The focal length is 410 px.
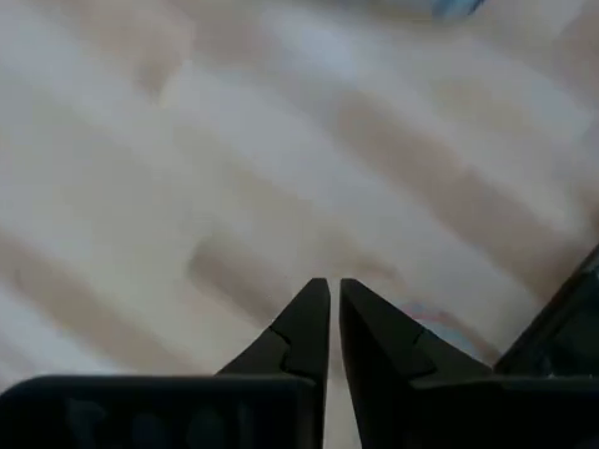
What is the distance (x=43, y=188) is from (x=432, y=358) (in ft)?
0.96

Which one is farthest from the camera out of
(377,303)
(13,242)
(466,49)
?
(13,242)

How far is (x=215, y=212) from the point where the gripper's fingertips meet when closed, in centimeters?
18.2

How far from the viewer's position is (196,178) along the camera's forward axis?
0.27 metres

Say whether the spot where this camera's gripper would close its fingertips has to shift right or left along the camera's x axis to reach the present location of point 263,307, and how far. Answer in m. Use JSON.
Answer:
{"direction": "left", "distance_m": 0.035}

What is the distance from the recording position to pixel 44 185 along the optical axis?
27.6 cm

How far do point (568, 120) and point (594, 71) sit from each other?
0.110 ft

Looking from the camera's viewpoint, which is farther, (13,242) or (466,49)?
(13,242)

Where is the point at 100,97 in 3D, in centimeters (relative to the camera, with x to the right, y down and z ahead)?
(-13.2, -8.4, 26.7)

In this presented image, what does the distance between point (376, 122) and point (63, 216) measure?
223 mm

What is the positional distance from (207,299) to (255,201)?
79 mm

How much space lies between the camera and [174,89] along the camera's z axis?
26.6 cm

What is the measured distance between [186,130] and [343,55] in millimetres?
114

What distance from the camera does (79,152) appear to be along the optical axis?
0.27 meters

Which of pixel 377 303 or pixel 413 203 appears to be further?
pixel 413 203

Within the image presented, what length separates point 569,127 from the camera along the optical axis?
0.869ft

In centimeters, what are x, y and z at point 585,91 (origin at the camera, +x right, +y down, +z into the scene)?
(18.5, -8.6, 26.2)

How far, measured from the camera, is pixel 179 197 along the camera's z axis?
275 mm

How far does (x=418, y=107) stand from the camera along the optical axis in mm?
265

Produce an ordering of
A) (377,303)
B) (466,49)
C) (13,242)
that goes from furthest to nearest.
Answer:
(13,242)
(466,49)
(377,303)

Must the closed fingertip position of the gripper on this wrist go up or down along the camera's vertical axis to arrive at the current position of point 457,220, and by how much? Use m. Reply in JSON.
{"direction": "up", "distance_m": 0.022}

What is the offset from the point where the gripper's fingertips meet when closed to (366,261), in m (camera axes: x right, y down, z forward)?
(0.036, 0.006, 0.171)

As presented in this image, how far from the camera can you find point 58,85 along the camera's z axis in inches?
10.50

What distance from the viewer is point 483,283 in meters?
0.28

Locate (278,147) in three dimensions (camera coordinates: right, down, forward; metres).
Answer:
(-0.014, -0.051, 0.270)

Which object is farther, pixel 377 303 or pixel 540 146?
pixel 540 146

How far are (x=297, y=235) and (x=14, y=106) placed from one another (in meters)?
0.21
